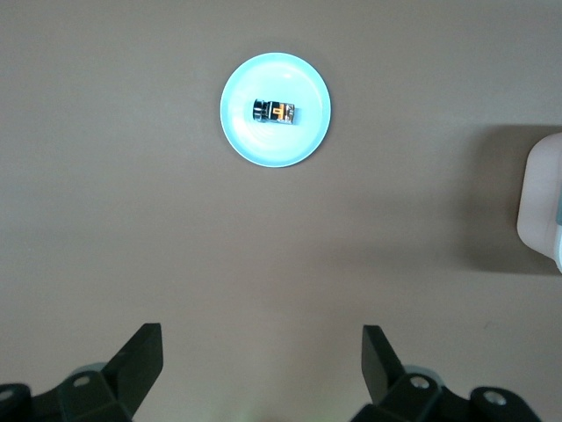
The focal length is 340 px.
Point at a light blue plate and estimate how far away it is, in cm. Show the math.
Position in the image: (272, 76)
Edge pixels: (275, 53), (275, 166)
Size in pixels = 166 - 53 = 113 px
True size ≈ 18.5 cm
Distance = focal length × true size / size in pixels = 340 × 18.5 / 113 = 55.7 cm
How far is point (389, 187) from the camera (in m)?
0.594
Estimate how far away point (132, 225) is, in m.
0.633
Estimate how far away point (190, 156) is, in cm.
60.6
